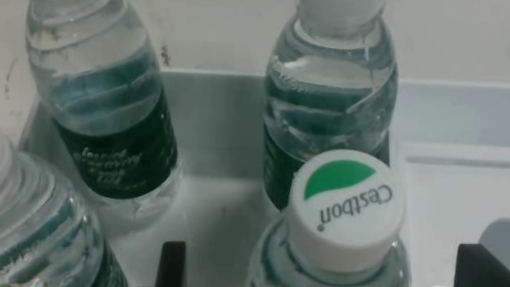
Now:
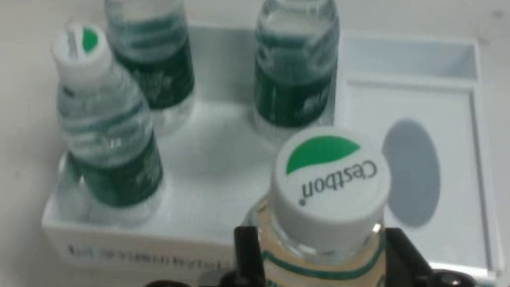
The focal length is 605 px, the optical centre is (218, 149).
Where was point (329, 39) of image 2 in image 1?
[383, 97]
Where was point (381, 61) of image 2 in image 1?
[450, 116]
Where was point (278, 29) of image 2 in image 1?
[301, 82]
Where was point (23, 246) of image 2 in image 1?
out of view
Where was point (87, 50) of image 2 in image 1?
out of view
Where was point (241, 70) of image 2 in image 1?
[244, 131]
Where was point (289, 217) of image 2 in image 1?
moved
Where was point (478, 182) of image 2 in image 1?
out of view
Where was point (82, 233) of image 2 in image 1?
out of view
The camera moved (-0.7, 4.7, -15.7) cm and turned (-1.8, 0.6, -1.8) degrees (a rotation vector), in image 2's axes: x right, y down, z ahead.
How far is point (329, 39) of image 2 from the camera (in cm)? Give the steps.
Match in image 1: (383, 97)
Lens distortion: small
Without the rotation = (383, 97) rotated by (1.8, -0.6, 1.8) degrees = (379, 83)
Parallax in x = 379 - 329 = 50 px
Pixels from centre = 379 - 218 = 161 px
Depth = (focal length * move right - pixels from centre * move ahead) / parallax = (605 * (-0.7) - 161 * (-15.7)) / 50 = (-423.5 - (-2527.7)) / 50 = 2104.2 / 50 = 42.1 cm
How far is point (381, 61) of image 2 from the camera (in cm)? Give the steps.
Match in image 1: (450, 116)
Lens distortion: small
Without the rotation = (450, 116) rotated by (1.8, -0.6, 1.8) degrees = (444, 104)
Parallax in x = 444 - 381 = 63 px
Pixels from centre = 444 - 218 = 226 px
Depth = (focal length * move right - pixels from centre * move ahead) / parallax = (605 * (-0.7) - 226 * (-15.7)) / 63 = (-423.5 - (-3548.2)) / 63 = 3124.7 / 63 = 49.6 cm
